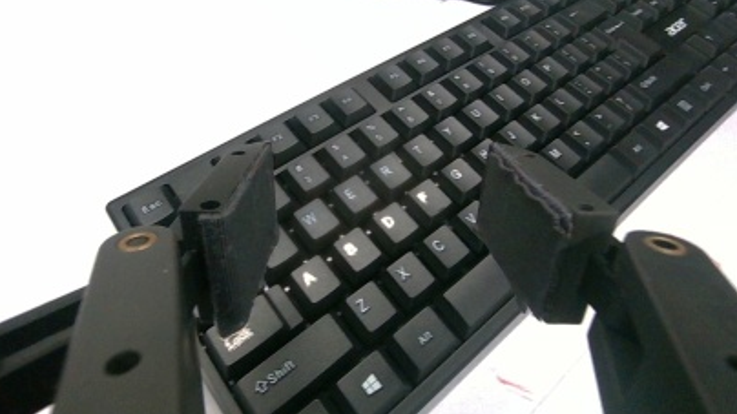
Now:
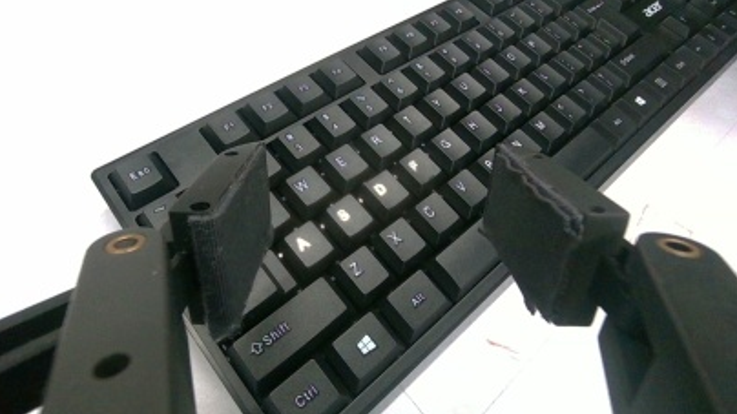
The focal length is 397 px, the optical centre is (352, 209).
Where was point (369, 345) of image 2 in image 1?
[374, 385]
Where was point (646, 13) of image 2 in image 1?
[669, 32]
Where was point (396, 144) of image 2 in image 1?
[406, 175]
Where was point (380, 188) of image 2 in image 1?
[388, 221]
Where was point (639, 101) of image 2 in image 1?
[661, 126]
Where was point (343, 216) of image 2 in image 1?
[350, 249]
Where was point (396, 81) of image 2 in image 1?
[407, 109]
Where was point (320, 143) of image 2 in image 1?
[329, 174]
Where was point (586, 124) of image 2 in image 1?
[604, 152]
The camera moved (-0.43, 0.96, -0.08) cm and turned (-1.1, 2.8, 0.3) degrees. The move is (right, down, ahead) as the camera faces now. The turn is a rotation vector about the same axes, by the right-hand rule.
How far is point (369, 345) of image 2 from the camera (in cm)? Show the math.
Match in image 1: (374, 385)
Lens distortion: small
Without the rotation = (374, 385) rotated by (1.1, -2.8, -0.3) degrees = (355, 376)
Disparity in y = 376 − 345 = 31 px
Pixels from centre = 376 − 209 = 167 px
Depth = (focal length × move down − pixels from centre × move ahead) ÷ disparity = (397 × 0.96 − 167 × (-0.08)) ÷ 31 = (381.12 − (-13.36)) ÷ 31 = 394.48 ÷ 31 = 12.7 cm
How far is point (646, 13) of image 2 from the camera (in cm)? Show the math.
Match in image 1: (669, 32)
Lens distortion: small
Without the rotation = (669, 32) rotated by (1.1, -2.8, -0.3) degrees = (640, 28)
Disparity in y = 28 − 13 = 15 px
Pixels from centre = 28 − 209 = -181 px
Depth = (focal length × move down − pixels from centre × move ahead) ÷ disparity = (397 × 0.96 − (-181) × (-0.08)) ÷ 15 = (381.12 − 14.48) ÷ 15 = 366.64 ÷ 15 = 24.4 cm
